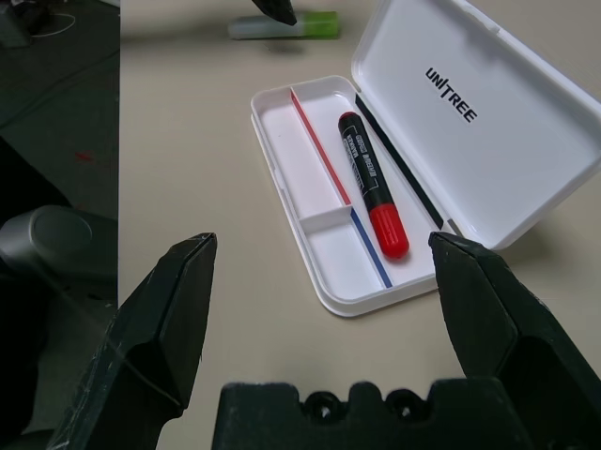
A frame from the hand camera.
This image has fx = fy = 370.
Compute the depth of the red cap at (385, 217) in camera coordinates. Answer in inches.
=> about 8.7 inches
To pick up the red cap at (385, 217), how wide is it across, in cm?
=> about 1.5 centimeters
